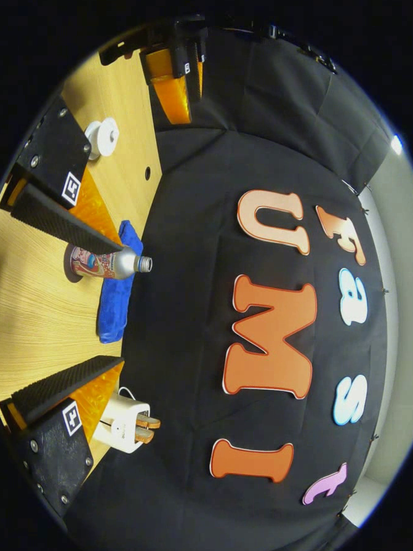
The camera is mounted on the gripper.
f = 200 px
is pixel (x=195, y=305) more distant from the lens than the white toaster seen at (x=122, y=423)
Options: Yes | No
Yes
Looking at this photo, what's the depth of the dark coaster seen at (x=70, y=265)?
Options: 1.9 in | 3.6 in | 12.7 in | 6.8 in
12.7 in
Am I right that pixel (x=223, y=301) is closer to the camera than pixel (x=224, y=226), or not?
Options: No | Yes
Yes
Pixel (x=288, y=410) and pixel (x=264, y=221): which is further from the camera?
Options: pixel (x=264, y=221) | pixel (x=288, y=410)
pixel (x=264, y=221)
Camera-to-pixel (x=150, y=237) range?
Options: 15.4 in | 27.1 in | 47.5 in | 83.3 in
27.1 in
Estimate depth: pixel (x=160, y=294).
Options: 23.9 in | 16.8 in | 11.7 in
23.9 in
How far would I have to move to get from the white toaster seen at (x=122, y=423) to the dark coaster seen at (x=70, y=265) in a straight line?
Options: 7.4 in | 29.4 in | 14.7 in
14.7 in
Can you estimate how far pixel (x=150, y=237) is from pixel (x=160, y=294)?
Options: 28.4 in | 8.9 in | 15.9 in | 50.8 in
8.9 in
